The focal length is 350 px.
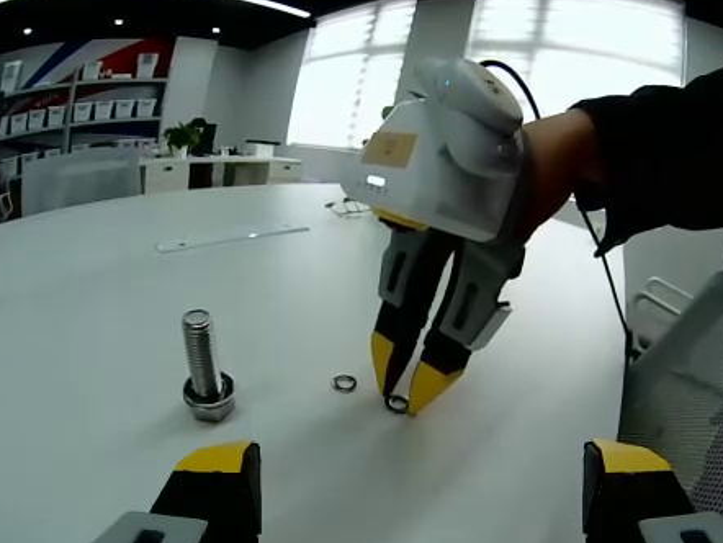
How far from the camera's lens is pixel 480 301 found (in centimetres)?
17.7

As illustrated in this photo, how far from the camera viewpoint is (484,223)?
13.8cm

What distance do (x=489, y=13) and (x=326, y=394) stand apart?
342.0cm

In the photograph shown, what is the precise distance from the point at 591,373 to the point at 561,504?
19.2 cm

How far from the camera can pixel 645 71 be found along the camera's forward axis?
1.589m

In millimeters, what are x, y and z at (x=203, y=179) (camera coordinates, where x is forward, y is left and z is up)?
(2923, 1487, 867)

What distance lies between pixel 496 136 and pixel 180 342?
28.0 centimetres

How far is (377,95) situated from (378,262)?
3424 mm

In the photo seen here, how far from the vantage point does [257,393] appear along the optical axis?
0.741ft

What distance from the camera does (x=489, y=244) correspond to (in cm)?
17.0

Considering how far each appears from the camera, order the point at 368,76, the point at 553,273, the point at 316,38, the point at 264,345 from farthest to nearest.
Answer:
the point at 316,38
the point at 368,76
the point at 553,273
the point at 264,345

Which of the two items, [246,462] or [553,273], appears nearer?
[246,462]

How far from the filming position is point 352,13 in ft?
11.495

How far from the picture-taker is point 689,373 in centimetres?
20.6

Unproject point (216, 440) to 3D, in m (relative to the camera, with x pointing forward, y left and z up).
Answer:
(0.178, 0.091, -0.098)

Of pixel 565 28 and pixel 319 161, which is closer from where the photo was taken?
pixel 565 28

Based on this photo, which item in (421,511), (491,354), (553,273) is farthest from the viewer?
(553,273)

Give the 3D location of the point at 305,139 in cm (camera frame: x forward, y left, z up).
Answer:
(421.7, 76.1, 169.2)

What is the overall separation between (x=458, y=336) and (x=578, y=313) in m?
0.386

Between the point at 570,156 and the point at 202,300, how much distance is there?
355 millimetres

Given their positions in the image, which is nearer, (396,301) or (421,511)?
(421,511)

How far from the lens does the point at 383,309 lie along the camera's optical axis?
0.735ft

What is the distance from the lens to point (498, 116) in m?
0.107
